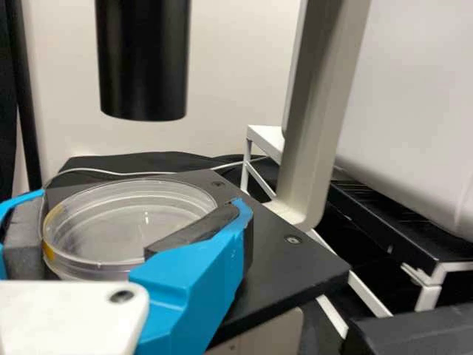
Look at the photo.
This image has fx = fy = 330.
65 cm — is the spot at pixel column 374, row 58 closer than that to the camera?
yes
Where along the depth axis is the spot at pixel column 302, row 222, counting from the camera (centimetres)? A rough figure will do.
27 cm
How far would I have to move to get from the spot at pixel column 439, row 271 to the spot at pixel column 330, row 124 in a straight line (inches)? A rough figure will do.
6 in
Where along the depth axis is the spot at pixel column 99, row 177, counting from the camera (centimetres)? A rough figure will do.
71 cm
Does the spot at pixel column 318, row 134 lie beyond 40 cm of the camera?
no
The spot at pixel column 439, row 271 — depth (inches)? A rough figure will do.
10 in
